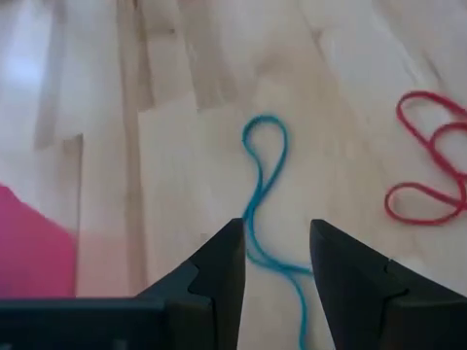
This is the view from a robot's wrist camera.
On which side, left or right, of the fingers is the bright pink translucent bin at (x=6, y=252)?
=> left
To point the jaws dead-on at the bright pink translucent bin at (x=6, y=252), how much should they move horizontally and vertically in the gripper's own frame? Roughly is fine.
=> left: 12 centimeters and down: 2 centimeters
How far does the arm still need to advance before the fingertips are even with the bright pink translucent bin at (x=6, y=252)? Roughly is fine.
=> 2 centimeters
